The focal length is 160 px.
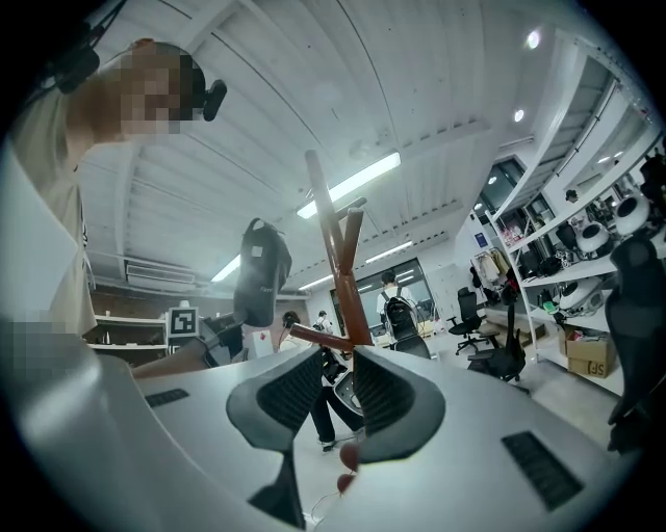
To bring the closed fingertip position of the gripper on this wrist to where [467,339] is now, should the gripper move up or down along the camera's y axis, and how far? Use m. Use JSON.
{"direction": "down", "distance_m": 1.436}

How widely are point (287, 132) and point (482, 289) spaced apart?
564.6 cm

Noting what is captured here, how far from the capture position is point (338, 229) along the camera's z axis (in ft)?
0.837

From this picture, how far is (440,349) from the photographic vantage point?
2.930 metres

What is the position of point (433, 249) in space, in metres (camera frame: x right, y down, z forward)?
(3.029, -0.633, 4.536)

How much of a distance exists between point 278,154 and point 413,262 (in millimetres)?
4862

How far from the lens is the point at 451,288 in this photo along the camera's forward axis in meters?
3.885

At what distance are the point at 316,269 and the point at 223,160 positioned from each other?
341.7cm

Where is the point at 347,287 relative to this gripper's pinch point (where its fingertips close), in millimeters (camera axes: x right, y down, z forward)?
(20, -27, 119)

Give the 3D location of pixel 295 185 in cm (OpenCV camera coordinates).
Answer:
(-50.7, -99.4, 168.5)

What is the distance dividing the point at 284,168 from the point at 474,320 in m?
3.787

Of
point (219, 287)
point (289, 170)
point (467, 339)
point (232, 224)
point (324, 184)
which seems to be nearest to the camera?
point (324, 184)

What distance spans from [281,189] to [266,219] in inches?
23.05

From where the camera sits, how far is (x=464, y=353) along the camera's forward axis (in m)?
2.208

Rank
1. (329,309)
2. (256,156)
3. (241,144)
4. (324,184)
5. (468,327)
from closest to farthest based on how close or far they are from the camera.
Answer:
(324,184)
(241,144)
(256,156)
(468,327)
(329,309)

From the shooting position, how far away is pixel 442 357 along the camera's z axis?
2.503 m

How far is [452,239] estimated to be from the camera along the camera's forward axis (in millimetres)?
4300

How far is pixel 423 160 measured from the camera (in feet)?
5.519

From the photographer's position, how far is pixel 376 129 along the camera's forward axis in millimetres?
1226

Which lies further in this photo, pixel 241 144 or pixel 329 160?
pixel 329 160

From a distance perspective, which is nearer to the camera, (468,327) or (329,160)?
(329,160)

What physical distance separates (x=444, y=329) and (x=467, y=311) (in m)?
1.619

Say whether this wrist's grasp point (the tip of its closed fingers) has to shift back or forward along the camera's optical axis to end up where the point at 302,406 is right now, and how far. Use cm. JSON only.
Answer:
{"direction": "back", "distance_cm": 2.8}

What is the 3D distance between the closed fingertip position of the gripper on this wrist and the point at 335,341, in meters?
0.099

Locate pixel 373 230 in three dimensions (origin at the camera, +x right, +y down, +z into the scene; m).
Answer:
(0.739, -0.839, 3.223)

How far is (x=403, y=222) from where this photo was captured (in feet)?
10.547
